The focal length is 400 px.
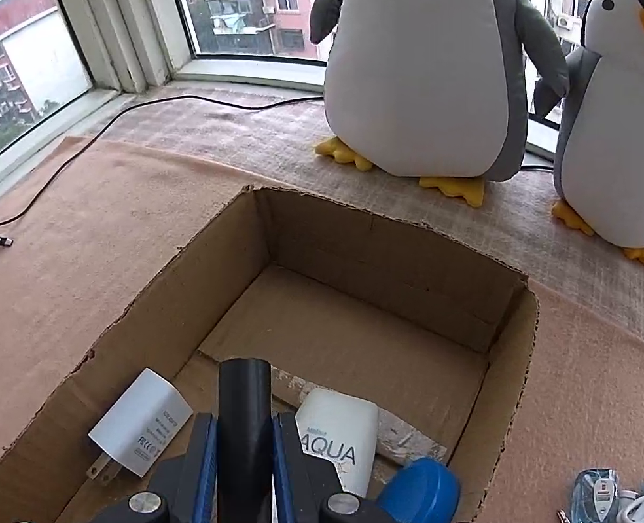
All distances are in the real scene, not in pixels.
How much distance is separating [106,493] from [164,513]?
14.3cm

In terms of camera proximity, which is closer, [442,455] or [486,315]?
[442,455]

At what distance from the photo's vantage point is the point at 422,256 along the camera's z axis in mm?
205

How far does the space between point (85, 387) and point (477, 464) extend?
0.18 metres

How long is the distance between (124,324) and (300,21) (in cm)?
43.0

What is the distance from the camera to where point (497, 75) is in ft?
0.83

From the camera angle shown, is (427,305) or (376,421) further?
(427,305)

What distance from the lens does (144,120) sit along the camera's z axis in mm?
457

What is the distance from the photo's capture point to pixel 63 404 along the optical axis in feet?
0.48

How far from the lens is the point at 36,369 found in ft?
0.72

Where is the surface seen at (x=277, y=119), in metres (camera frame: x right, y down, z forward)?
(-0.043, -0.156, 0.423)

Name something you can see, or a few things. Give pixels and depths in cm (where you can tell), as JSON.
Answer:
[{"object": "black cylinder", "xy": [244, 442], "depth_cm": 10.5}, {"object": "blue round lid", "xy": [421, 491], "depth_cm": 13.4}, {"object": "white charger", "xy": [141, 432], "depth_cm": 16.2}, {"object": "white AQUA tube", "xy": [336, 442], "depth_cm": 16.3}, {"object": "keychain", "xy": [591, 495]}, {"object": "open cardboard box", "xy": [385, 260], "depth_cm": 22.0}]

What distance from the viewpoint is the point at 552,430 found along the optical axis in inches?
7.39

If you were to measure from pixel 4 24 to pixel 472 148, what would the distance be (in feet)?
1.88

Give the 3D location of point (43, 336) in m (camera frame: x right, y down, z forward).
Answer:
(-0.202, 0.050, 0.241)

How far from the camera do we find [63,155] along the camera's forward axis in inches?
16.63

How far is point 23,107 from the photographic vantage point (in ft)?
1.38

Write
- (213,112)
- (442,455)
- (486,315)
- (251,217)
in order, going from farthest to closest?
(213,112) → (251,217) → (486,315) → (442,455)
